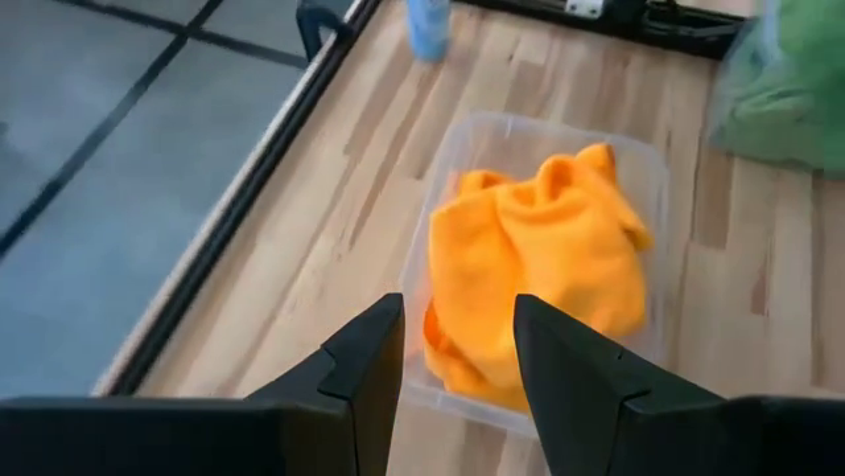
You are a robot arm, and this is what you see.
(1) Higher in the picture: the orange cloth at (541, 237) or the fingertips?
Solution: In the picture, the orange cloth at (541, 237) appears higher than the fingertips.
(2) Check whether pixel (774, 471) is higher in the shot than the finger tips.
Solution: No.
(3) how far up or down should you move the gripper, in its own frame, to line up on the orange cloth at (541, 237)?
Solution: It's 0.045 meters down in the gripper's frame.
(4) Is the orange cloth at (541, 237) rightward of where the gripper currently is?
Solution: yes
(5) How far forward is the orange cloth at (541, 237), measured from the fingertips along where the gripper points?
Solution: 0.189 meters along the approach axis.
